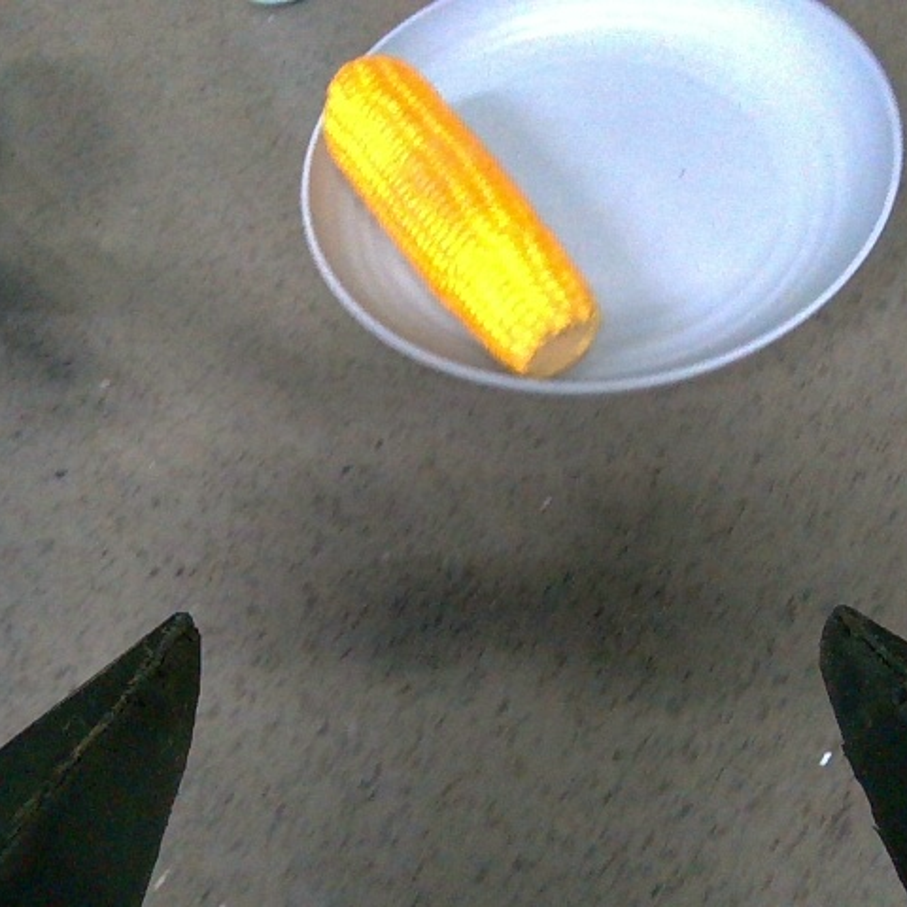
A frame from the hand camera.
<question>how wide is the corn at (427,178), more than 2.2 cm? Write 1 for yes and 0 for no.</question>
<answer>1</answer>
